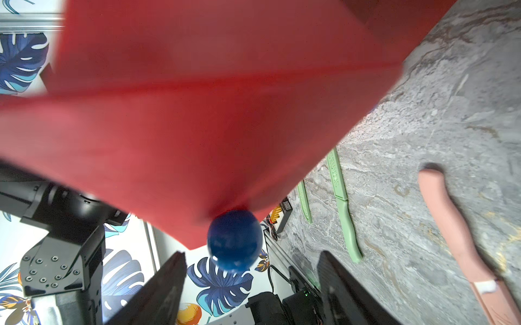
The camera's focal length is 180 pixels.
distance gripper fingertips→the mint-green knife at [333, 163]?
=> The mint-green knife at [333, 163] is 221 mm away.
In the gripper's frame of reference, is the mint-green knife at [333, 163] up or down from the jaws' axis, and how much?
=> It's 39 mm down.
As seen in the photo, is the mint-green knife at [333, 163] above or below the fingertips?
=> In the photo, the mint-green knife at [333, 163] is above the fingertips.
